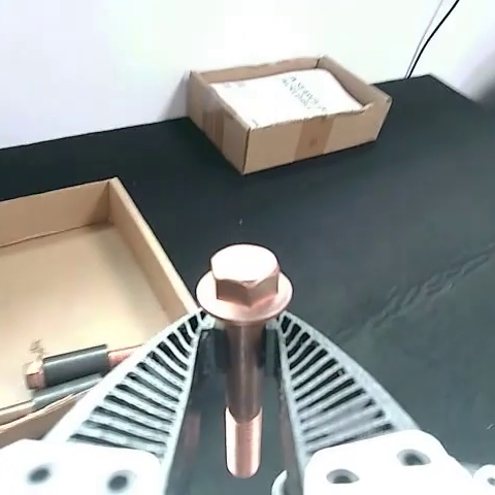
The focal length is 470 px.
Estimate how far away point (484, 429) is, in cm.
33.4
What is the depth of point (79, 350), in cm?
28.2
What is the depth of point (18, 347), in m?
0.285
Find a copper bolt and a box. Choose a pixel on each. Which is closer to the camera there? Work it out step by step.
Copper bolt: pixel (243, 291), depth ~ 10.9 cm
Box: pixel (260, 149), depth ~ 48.1 cm
Comparison: 10.9 < 48.1
Answer: copper bolt
